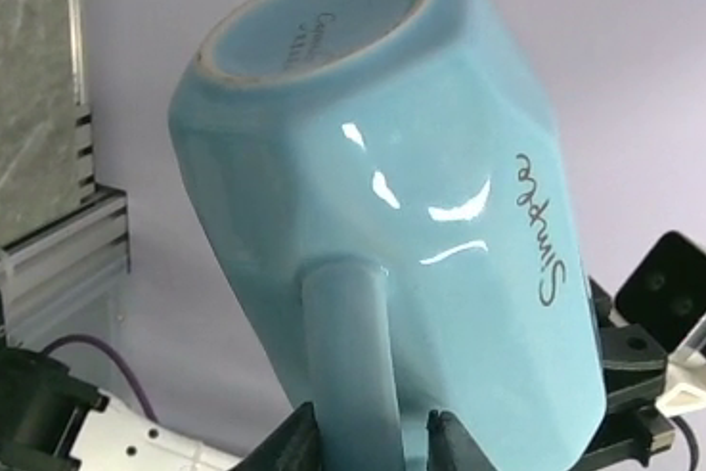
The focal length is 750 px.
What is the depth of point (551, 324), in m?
0.15
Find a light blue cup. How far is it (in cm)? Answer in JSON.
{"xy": [362, 125], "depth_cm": 11.9}
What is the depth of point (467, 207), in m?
0.13
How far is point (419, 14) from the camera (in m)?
0.12
